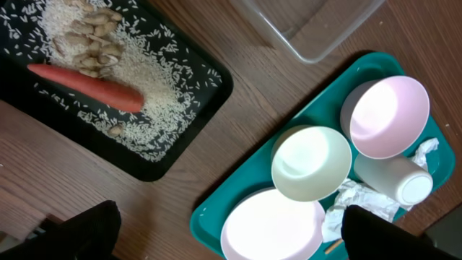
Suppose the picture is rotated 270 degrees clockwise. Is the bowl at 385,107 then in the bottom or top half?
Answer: top
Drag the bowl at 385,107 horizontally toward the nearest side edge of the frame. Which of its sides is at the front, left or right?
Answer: right
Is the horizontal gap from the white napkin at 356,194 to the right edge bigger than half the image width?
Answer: no
